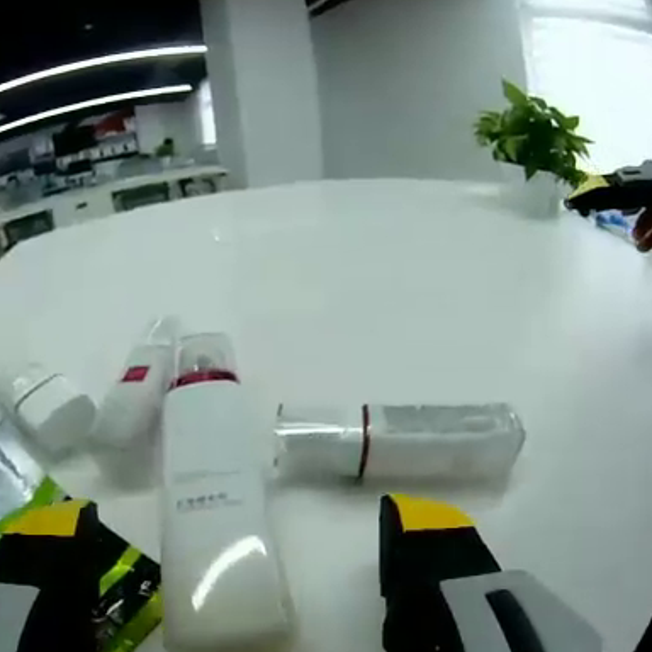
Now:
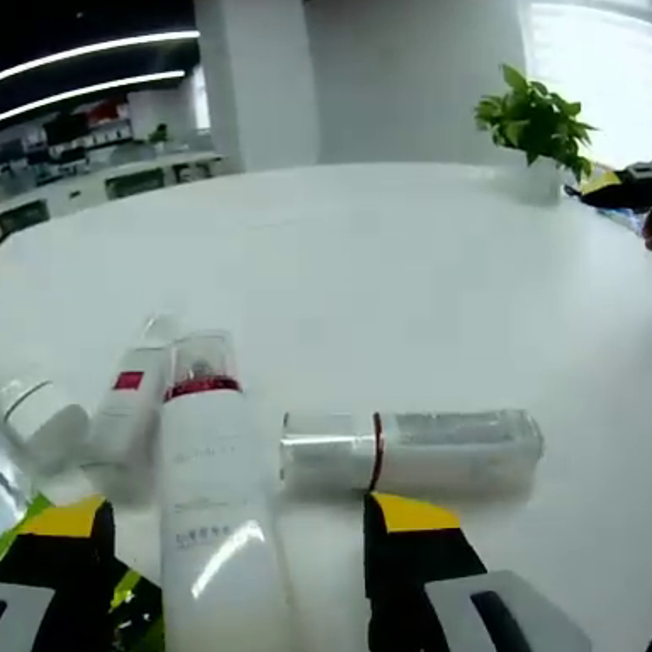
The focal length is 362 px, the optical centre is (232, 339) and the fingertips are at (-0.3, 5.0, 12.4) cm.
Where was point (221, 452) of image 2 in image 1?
[218, 439]
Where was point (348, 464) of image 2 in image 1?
[338, 453]
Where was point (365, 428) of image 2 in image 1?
[355, 420]
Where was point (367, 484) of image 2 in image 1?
[356, 472]
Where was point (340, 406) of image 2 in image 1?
[332, 399]
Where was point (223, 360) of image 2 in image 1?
[223, 358]
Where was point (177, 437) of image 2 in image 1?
[178, 425]
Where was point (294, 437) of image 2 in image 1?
[288, 427]
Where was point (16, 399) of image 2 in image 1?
[26, 391]
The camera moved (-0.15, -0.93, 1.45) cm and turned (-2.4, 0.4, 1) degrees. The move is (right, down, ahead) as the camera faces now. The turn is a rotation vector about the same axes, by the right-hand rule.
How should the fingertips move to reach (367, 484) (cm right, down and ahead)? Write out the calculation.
Match in image 1: (356, 472)
Lens distortion: too large to triangulate
Depth by eye ≈ 13.6 cm
Right of the camera ≈ 5.7 cm
Down from the camera ≈ 6.1 cm
From the fingertips = (right, down, depth) - fingertips = (5.7, 6.1, 13.6) - (-0.3, 5.0, 12.4) = (6.0, 1.1, 1.2) cm
Between the fingers? no
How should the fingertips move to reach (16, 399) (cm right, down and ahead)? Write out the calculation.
Match in image 1: (26, 391)
Lens distortion: too large to triangulate
Depth by eye ≈ 18.3 cm
Right of the camera ≈ -12.8 cm
Down from the camera ≈ 3.6 cm
From the fingertips = (right, down, depth) - fingertips = (-12.8, 3.6, 18.3) - (-0.3, 5.0, 12.4) = (-12.5, -1.4, 5.9) cm
Between the fingers? no
